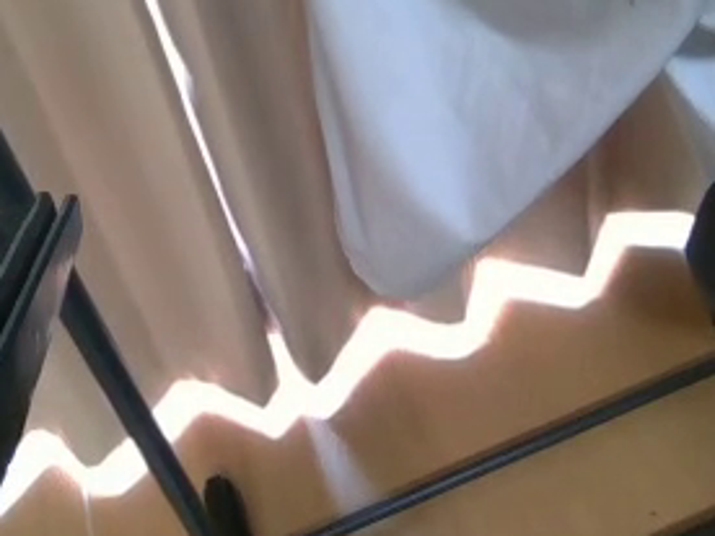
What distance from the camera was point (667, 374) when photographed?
3.149 feet

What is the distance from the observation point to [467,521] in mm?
897

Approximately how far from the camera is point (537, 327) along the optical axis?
1.03 meters

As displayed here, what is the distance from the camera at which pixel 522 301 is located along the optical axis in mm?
1058

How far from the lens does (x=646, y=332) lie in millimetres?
1004

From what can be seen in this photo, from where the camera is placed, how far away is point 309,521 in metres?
0.92

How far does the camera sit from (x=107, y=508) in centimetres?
96.5

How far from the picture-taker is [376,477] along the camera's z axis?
943 mm
